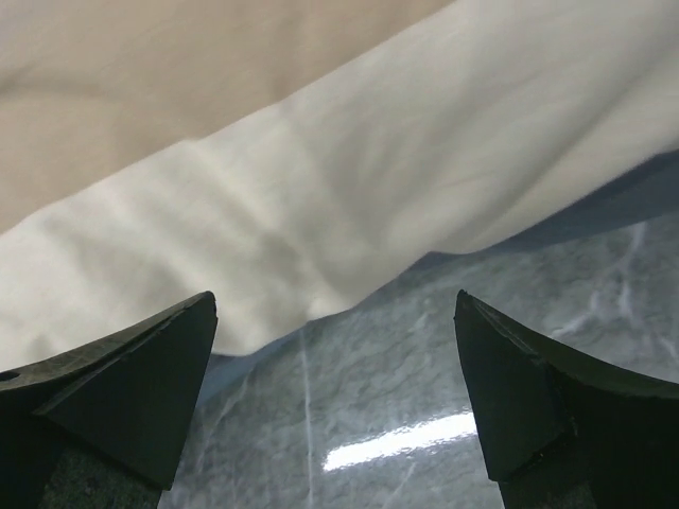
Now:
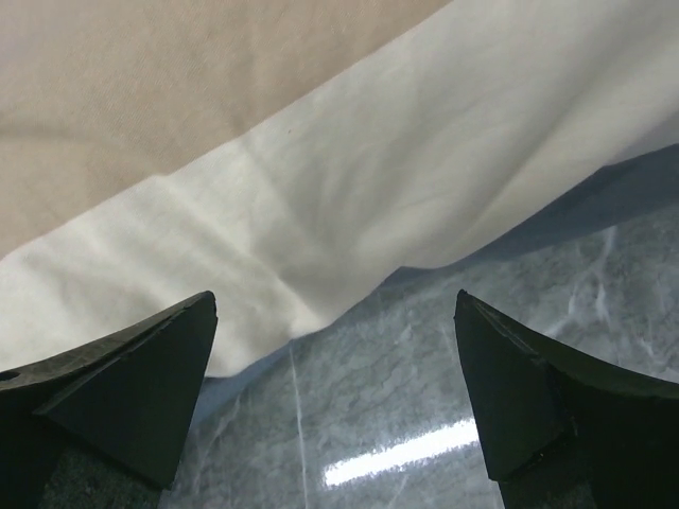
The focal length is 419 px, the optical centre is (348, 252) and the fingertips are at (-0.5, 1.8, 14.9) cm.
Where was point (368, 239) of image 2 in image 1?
[404, 218]
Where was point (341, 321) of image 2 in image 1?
[360, 305]
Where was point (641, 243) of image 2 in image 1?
[671, 240]
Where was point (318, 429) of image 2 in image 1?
[326, 414]
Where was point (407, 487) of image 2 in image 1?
[414, 475]
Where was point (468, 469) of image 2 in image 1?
[477, 460]
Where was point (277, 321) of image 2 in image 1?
[298, 301]
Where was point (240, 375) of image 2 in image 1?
[251, 356]
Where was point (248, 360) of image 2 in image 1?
[265, 339]
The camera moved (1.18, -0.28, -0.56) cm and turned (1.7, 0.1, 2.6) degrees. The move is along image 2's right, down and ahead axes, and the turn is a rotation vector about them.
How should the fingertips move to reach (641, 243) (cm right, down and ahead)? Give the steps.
In image 1: (671, 240)
Lens distortion: small
Corrected for the turn = (671, 240) rotated by (-1.7, -0.1, -2.6) degrees = (669, 238)
Disparity in x = 669 - 641 = 28 px
Pixels from centre = 669 - 348 = 321 px
Depth = (focal length * move right - pixels from centre * move ahead) / disparity = (419 * 1.18 - 321 * (-0.56)) / 28 = (494.42 - (-179.76)) / 28 = 674.18 / 28 = 24.1 cm
Right of the camera ~ 17.1 cm
Down from the camera ~ -0.5 cm
From the fingertips = (right, down, depth) - fingertips = (17.1, -0.5, 24.1) - (-0.5, 1.8, 14.9) = (17.6, -2.3, 9.2) cm
Would the fingertips close on that exact spot? no
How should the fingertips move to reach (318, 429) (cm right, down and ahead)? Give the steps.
In image 1: (326, 414)
Lens distortion: small
Corrected for the turn = (326, 414) rotated by (-1.7, -0.1, -2.6) degrees = (333, 429)
Disparity in x = 333 - 318 = 15 px
Pixels from centre = 333 - 348 = -15 px
Depth = (focal length * move right - pixels from centre * move ahead) / disparity = (419 * 1.18 - (-15) * (-0.56)) / 15 = (494.42 - 8.4) / 15 = 486.02 / 15 = 32.4 cm
Right of the camera = (x - centre x) * depth / focal length = (318 - 348) * 32.4 / 419 = -2.3 cm
Down from the camera = (y - centre y) * depth / focal length = (429 - 252) * 32.4 / 419 = 13.7 cm
From the fingertips = (right, down, depth) - fingertips = (-2.3, 13.7, 32.4) - (-0.5, 1.8, 14.9) = (-1.8, 11.9, 17.5) cm
Would the fingertips close on that exact spot? no
